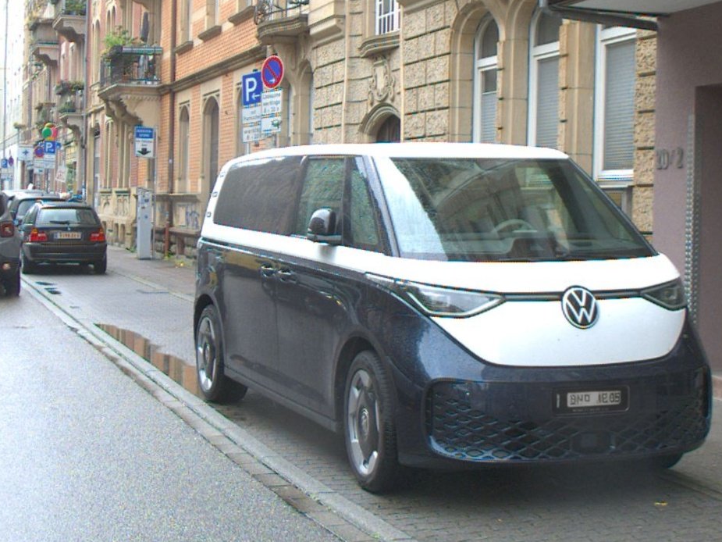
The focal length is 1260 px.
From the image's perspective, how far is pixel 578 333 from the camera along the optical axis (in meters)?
6.58

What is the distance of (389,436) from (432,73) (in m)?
9.76

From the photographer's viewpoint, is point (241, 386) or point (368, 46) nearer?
point (241, 386)

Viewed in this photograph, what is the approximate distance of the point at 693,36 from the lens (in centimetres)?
1038

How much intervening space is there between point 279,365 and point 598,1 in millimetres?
4054

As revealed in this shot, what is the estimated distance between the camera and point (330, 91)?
64.1 ft

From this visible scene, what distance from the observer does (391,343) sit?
6689 millimetres

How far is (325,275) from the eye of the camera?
753 cm

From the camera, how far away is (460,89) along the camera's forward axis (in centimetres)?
1528

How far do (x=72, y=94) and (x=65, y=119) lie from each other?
1105 mm

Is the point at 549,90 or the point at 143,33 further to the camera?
the point at 143,33

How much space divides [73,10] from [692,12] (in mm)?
39697

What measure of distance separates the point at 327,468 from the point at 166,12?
2572 cm

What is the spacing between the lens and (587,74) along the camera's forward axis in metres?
12.6

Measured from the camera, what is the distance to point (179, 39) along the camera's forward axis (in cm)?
3077

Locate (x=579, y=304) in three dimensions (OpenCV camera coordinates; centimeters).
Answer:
(114, 16, 667)

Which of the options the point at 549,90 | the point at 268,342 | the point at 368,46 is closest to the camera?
the point at 268,342

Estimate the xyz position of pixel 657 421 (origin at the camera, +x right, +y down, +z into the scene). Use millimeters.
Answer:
(1501, 722, 6550)

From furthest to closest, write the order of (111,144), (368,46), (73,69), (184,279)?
(73,69) > (111,144) > (184,279) > (368,46)

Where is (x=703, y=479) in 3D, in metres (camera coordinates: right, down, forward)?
(1.87, 1.08, 7.11)

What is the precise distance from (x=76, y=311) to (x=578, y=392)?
38.6 feet

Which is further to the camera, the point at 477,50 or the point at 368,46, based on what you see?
the point at 368,46

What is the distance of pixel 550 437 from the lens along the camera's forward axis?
6.72 metres
